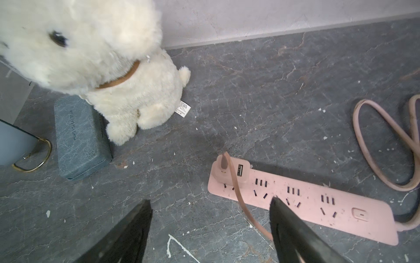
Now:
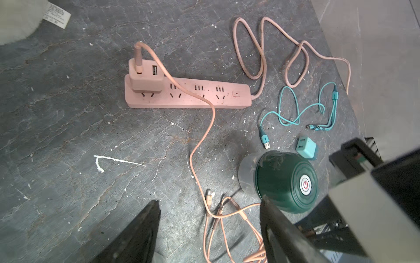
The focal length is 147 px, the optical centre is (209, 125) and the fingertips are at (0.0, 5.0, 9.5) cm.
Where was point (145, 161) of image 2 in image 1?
out of view
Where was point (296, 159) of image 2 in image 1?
out of view
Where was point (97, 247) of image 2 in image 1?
out of view
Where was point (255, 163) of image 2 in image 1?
out of view
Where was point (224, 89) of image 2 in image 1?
[335, 202]
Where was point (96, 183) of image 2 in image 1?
out of view
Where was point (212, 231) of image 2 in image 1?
out of view
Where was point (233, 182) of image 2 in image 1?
out of view
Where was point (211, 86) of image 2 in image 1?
[313, 192]
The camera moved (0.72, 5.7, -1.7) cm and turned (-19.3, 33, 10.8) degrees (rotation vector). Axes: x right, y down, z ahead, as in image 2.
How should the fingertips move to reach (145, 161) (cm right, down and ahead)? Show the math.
Match in image 1: out of view, so can't triangulate
Depth: about 23.1 cm
Right of the camera: about -10.1 cm
Down from the camera: about 5.3 cm
From the fingertips = (right, down, depth) - fingertips = (-10.1, 5.3, 23.1) - (0.0, 5.0, 9.5) = (-10.1, 0.3, 13.6) cm
Between the fingers? no
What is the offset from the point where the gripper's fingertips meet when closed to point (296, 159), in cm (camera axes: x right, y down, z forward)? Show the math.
Match in image 1: out of view, so can't triangulate
Depth: about 21.6 cm
Right of the camera: about 12.8 cm
Down from the camera: about 4.7 cm
From the fingertips = (right, down, depth) - fingertips = (12.8, 4.7, 21.6) - (0.0, 5.0, 9.5) = (12.8, -0.3, 12.1) cm
Between the fingers? no
